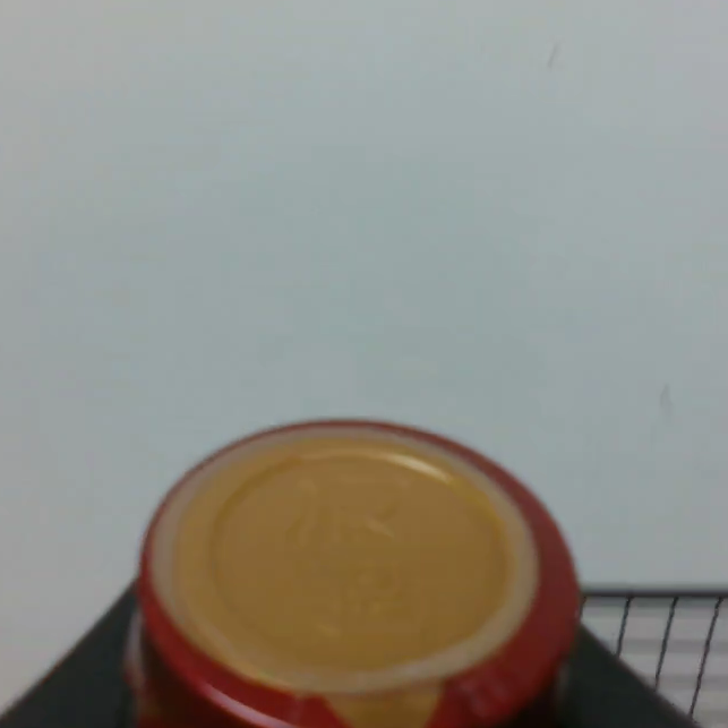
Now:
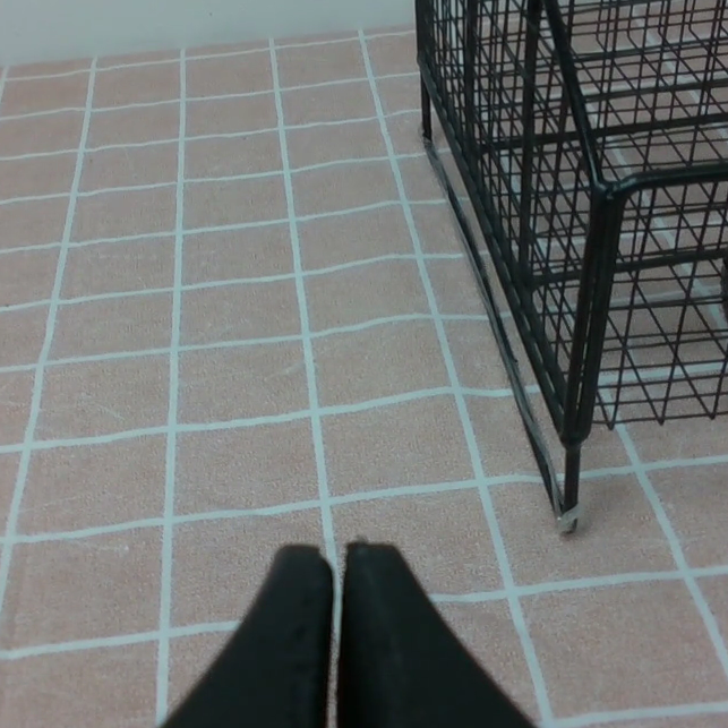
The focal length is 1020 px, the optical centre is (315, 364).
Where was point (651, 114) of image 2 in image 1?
out of view
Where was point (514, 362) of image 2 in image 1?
out of view
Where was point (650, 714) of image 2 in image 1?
out of view
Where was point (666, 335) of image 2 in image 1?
out of view
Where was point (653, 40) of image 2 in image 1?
out of view
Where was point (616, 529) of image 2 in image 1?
out of view
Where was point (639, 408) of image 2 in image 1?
out of view
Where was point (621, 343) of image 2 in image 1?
out of view
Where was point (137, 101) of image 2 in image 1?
out of view
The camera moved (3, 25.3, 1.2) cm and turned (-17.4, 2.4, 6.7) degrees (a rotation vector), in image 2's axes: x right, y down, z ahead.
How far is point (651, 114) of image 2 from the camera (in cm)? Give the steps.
Match in image 1: out of view, so can't triangulate
Estimated depth ≈ 46.9 cm
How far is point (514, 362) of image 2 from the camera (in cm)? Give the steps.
Match in image 1: out of view, so can't triangulate
Estimated depth ≈ 35.3 cm
